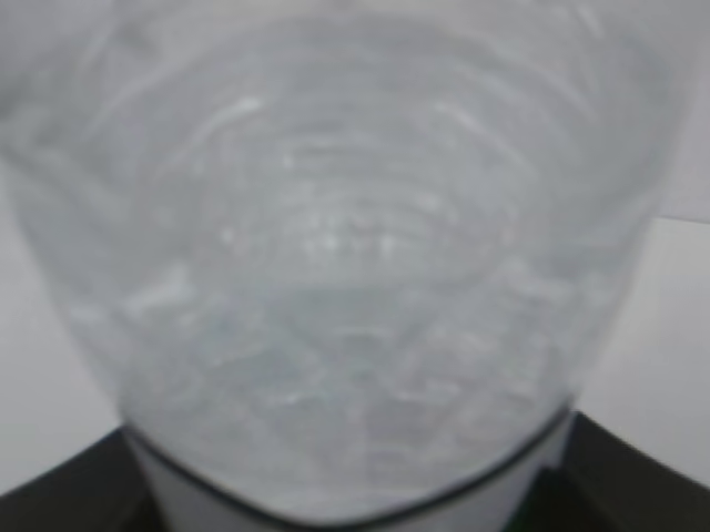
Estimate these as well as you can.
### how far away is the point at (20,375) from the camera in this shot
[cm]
roughly 32 cm

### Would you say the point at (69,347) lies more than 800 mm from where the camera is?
no

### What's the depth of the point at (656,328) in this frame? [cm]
roughly 33 cm

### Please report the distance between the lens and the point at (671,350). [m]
roughly 0.32 m

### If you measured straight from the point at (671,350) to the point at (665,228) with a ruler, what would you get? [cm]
roughly 12 cm

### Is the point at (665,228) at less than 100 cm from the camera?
yes

